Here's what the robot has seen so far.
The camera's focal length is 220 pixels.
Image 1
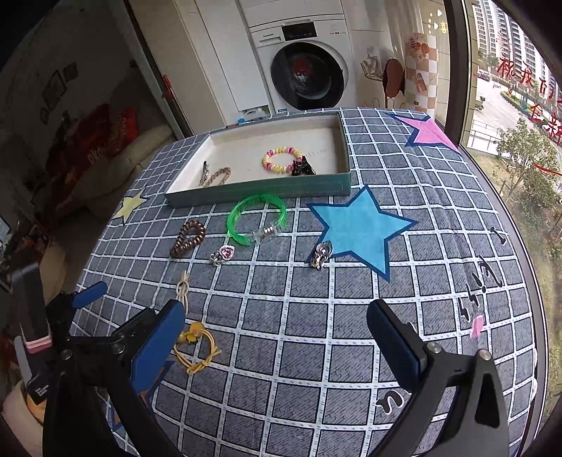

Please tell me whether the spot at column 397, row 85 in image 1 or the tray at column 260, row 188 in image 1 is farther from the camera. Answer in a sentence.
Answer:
My answer is the spot at column 397, row 85 in image 1.
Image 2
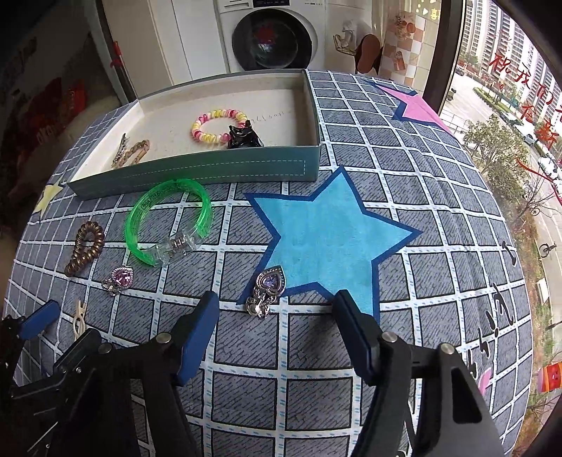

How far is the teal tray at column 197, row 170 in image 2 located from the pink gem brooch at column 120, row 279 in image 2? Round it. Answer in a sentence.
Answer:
I'd say 10 centimeters.
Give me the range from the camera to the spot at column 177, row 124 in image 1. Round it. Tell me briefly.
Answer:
115 centimeters or so.
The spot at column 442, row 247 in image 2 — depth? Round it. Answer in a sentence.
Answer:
It's about 13 centimeters away.
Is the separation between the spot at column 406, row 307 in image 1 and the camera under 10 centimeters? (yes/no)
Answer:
no
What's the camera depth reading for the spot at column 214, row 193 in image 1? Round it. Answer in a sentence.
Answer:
It's about 30 centimeters away.
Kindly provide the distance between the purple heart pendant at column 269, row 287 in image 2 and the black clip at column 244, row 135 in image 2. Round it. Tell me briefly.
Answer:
Looks like 14 centimeters.
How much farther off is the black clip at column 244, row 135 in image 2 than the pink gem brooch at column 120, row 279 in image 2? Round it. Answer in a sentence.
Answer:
The gap is 5 centimeters.
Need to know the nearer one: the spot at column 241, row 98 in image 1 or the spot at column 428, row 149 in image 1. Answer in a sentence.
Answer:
The spot at column 428, row 149 in image 1 is nearer the lens.
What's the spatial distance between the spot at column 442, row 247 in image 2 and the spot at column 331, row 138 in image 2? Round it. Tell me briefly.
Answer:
roughly 15 centimeters
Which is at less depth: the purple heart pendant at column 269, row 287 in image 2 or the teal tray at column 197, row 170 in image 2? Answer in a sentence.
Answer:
It's the purple heart pendant.
